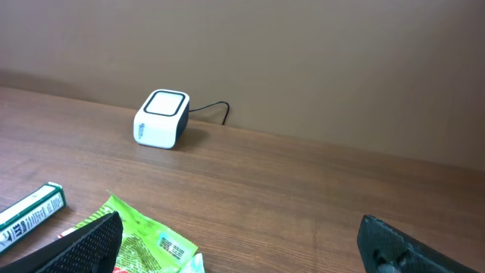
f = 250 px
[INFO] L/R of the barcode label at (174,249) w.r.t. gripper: Left
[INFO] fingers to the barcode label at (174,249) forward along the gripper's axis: 116 millimeters
